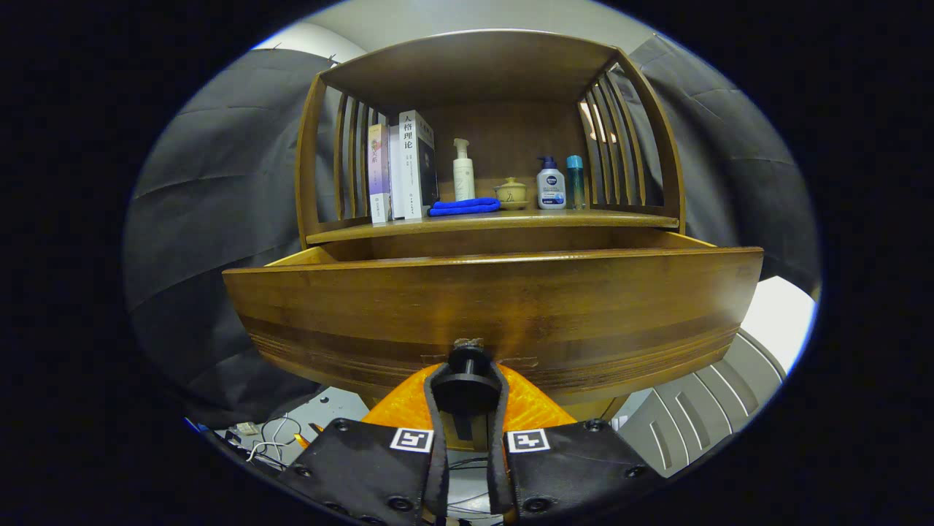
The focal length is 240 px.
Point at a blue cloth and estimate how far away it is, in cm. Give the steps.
Pixel: (471, 205)
Edges: (429, 209), (499, 203)
Size in the image = √((499 − 429)² + (209 − 203)²) = 70 px
Actual size ≈ 13.5 cm
Depth = focal length × actual size / size in the image = 240 × 13.5 / 70 = 46.3 cm
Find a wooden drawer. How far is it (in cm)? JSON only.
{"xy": [601, 307], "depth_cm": 13.1}
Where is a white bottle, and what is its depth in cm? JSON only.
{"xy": [462, 163], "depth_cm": 46.8}
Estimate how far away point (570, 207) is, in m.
0.496
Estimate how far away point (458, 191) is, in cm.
48.5
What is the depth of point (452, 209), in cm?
43.5
